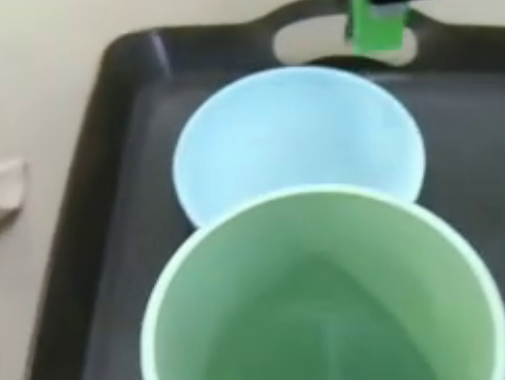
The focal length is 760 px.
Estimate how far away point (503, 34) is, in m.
0.439
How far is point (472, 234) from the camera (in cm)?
38.7
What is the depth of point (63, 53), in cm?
46.7
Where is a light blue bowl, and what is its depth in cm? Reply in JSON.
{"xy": [286, 128], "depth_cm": 35.7}
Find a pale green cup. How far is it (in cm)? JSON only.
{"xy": [328, 347], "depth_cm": 27.3}
